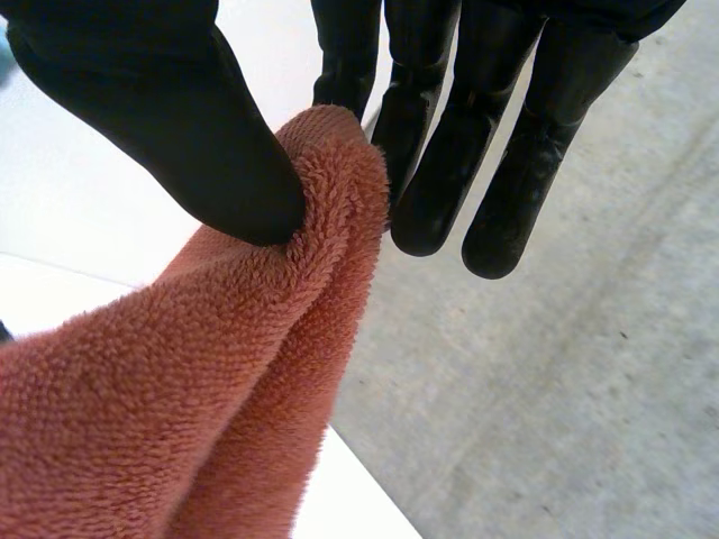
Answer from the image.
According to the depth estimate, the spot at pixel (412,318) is 31.5 inches from the camera.
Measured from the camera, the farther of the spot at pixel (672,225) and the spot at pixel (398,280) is the spot at pixel (398,280).
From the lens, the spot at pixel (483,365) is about 27.9 inches away.
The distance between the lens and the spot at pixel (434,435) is 28.3 inches.
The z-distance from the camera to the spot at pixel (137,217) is 29.8 inches.
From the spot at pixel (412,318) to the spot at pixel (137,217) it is 20.1 inches.
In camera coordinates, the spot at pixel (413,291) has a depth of 32.1 inches.
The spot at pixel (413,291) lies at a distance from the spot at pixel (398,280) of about 1.6 inches.
